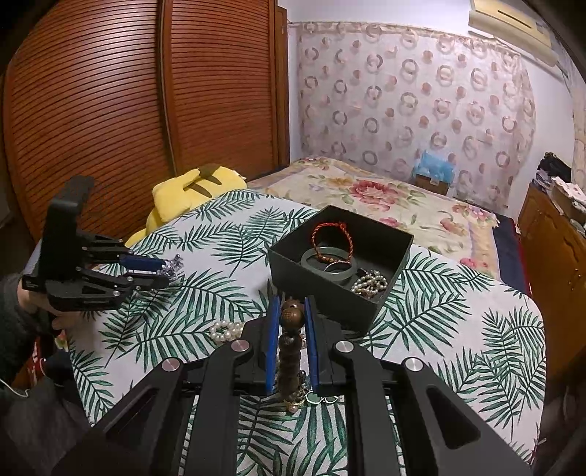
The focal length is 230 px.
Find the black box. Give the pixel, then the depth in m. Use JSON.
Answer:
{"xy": [322, 289], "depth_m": 0.213}

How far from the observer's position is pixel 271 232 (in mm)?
366

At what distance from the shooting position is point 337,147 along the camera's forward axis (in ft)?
6.789

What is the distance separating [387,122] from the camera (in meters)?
1.666

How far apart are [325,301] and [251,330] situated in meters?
0.139

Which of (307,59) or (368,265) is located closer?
(368,265)

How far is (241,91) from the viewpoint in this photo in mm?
959

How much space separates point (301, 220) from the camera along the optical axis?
390mm

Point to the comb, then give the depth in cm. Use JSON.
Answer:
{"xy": [172, 264], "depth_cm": 26.0}

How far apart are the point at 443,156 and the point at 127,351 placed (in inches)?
87.78

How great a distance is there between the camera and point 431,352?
0.605 feet

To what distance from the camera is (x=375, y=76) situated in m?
1.463

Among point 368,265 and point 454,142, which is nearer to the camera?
point 368,265

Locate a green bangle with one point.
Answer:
[328,266]

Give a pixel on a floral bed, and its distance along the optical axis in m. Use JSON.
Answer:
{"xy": [366, 198], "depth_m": 1.092}

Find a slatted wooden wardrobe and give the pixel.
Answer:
(110, 110)

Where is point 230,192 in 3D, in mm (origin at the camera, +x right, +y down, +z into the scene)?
(-144, -127, 504)

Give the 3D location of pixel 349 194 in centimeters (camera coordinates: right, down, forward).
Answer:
(30.0, -27.1, 112.1)

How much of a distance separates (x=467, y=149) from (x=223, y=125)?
6.212 feet

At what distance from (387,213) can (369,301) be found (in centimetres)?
89.7

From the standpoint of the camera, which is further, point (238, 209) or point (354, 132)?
point (354, 132)

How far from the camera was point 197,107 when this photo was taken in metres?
0.800

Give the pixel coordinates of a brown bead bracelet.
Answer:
(291, 315)
